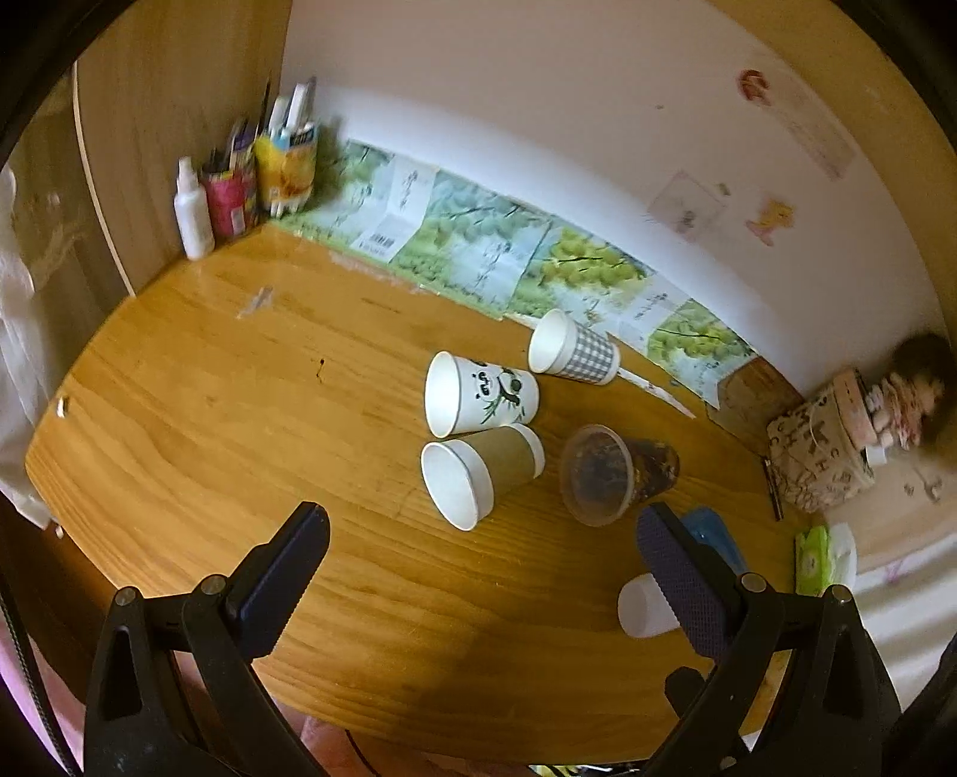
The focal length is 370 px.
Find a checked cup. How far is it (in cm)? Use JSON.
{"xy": [572, 350], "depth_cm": 36.2}
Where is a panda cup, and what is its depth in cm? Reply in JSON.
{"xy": [479, 395], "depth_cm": 29.4}
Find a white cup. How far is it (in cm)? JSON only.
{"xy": [643, 607], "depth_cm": 26.3}
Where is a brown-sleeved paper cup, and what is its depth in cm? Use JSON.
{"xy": [479, 473], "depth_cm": 25.9}
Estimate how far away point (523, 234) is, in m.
0.442
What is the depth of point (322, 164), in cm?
41.6
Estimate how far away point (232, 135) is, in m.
0.278
